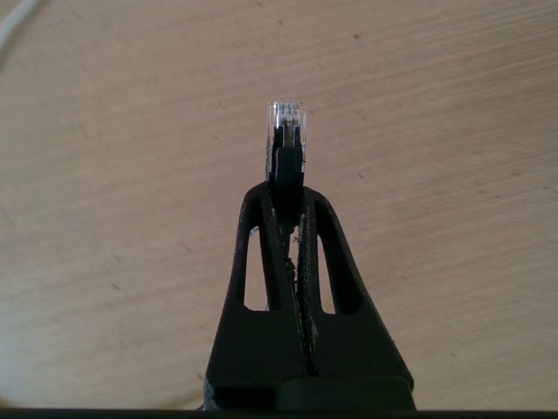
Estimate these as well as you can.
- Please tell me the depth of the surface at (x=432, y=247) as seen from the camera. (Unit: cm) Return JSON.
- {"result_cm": 22}
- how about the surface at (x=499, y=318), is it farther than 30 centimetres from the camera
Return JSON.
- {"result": false}
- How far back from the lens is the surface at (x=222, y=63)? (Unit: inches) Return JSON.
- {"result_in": 9}
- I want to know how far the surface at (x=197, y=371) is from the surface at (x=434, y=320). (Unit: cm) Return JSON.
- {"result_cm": 14}
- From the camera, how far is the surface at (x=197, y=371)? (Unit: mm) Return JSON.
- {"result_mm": 211}
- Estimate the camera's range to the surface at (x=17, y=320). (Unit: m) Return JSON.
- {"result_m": 0.21}
